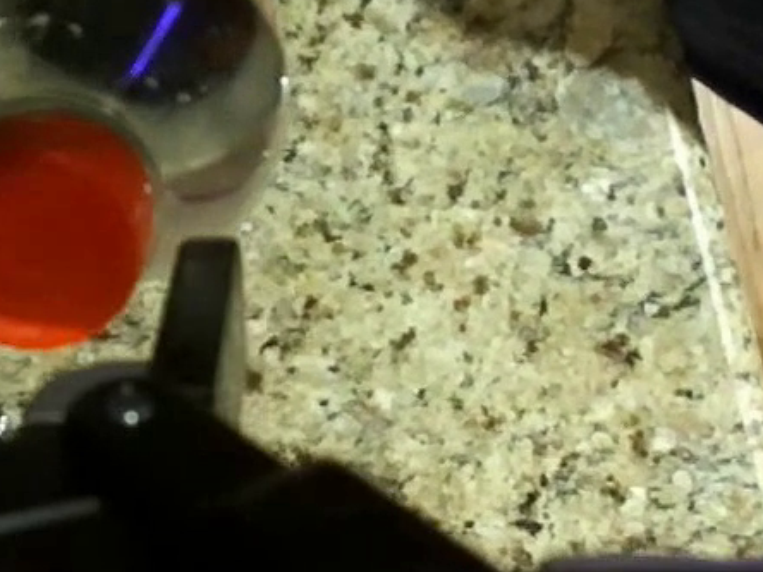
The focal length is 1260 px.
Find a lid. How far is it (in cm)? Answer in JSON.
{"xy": [36, 229], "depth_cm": 16.0}
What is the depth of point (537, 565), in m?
0.461
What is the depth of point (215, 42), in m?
0.223
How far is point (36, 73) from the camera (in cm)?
20.3
